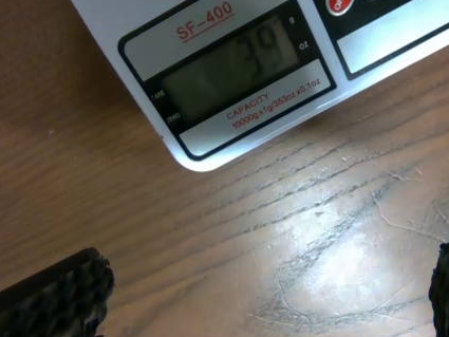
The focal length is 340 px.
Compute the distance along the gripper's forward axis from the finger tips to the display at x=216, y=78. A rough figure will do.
6 cm
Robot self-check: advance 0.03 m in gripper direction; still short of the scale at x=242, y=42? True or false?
true
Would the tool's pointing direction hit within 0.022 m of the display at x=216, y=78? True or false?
false
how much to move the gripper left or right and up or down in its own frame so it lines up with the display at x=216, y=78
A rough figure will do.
left: 2 cm / up: 4 cm
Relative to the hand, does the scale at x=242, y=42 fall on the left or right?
left
